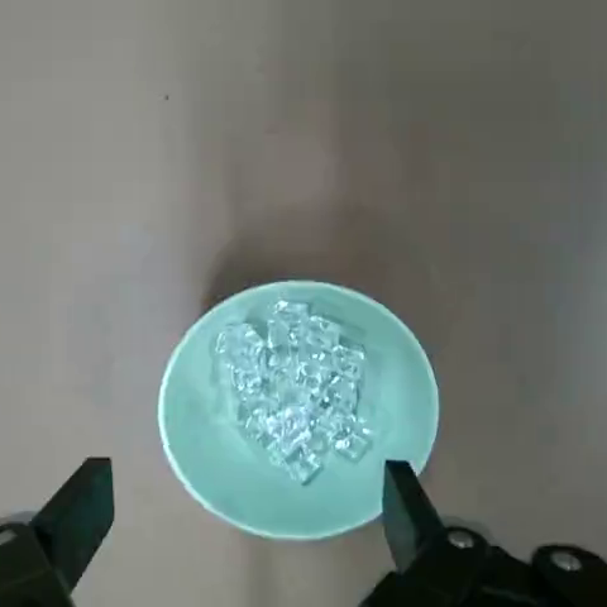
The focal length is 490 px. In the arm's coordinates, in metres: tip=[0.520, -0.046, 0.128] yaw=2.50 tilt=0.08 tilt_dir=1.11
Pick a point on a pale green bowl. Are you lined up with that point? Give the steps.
Pale green bowl: at (225, 473)
Going straight down, the gripper lands at: (261, 361)
Error right in the image ≈ -0.020 m
Error up in the image ≈ -0.059 m
Image right, in the arm's axes = (cos(yaw), sin(yaw)) = (cos(2.50), sin(2.50)) = (-0.801, 0.598)
Image up, in the arm's axes = (-sin(yaw), cos(yaw)) = (-0.598, -0.801)
Move = error right × image right + error up × image up = -0.020 × (-0.801, 0.598) + (-0.059) × (-0.598, -0.801) = (0.051, 0.035) m
New position = tip + move = (0.520, -0.046) + (0.051, 0.035) = (0.571, -0.011) m
Distance to move = √(0.051² + 0.035²) = 0.062 m
Lined up (within 0.02 m)? 0.062 ≥ 0.02, so no
